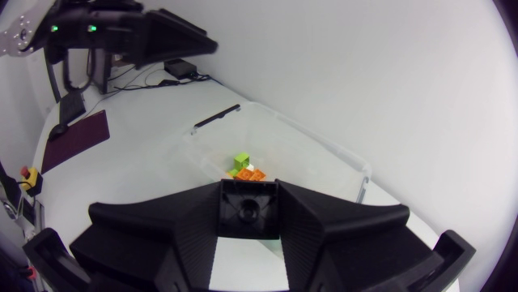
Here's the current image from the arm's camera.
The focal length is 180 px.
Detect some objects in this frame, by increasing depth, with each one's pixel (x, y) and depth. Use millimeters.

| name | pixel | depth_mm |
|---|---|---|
| clear plastic bin | [276, 145] | 383 |
| orange cube | [244, 173] | 401 |
| green cube | [242, 161] | 406 |
| orange cube | [257, 175] | 424 |
| black power adapter | [180, 69] | 881 |

